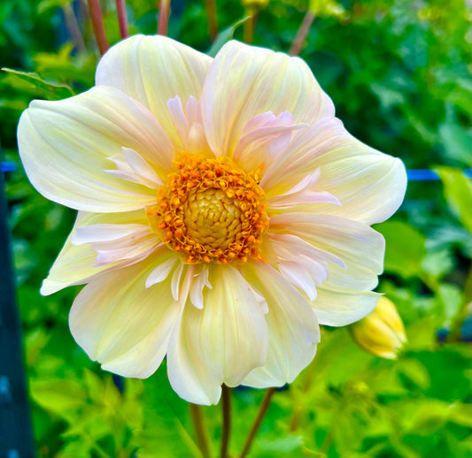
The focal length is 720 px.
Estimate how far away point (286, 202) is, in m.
0.210
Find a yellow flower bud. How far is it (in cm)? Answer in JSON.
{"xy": [381, 331], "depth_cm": 24.0}
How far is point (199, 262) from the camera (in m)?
0.217
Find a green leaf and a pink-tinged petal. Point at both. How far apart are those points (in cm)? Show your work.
Green leaf: at (403, 248), depth: about 31.0 cm
Pink-tinged petal: at (88, 148), depth: about 20.5 cm
Gap across the image: about 11.8 cm
Depth gap = 31.0 - 20.5 = 10.5 cm
Total distance = sqrt(gap across the image^2 + depth gap^2) = sqrt(11.8^2 + 10.5^2) = 15.8 cm
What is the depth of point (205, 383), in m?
0.204
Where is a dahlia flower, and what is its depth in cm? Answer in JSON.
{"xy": [209, 213], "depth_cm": 21.9}
